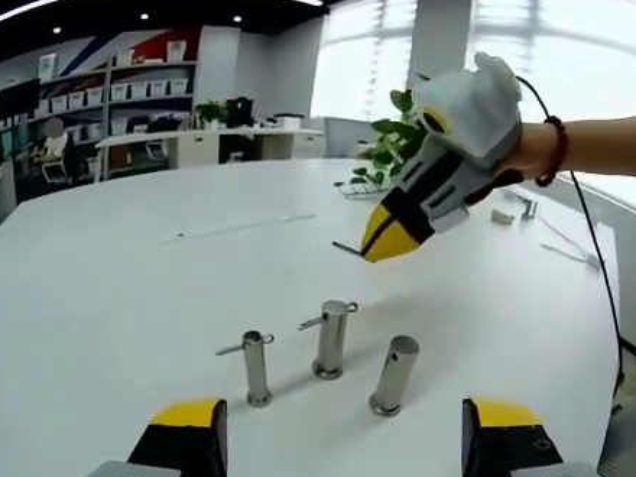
Q1. Depth estimate for the point at (250, 68), please. Give it in inches. Format: JSON
A1. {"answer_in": 206.8}

Q2. Between the point at (272, 269) and the point at (260, 61), which is at greater depth? Format: JSON
A2. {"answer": "point at (260, 61)"}

Q3. please estimate depth for the point at (273, 370)
Give it in inches. Format: JSON
A3. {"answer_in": 9.1}

Q4. Please verify whether the lens is less than 5.8 inches from the point at (461, 330). Format: JSON
A4. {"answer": false}

Q5. Where along the depth axis is the point at (522, 45), counting from the camera? Give it in inches. Format: JSON
A5. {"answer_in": 69.4}

Q6. How far are the point at (260, 61) and the point at (273, 370) from each other? Give it in inches. Format: JSON
A6. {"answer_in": 250.6}

Q7. Quick check: how far is the point at (328, 168) from the point at (272, 269)? Give it in inches. Format: JSON
A7. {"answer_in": 31.7}

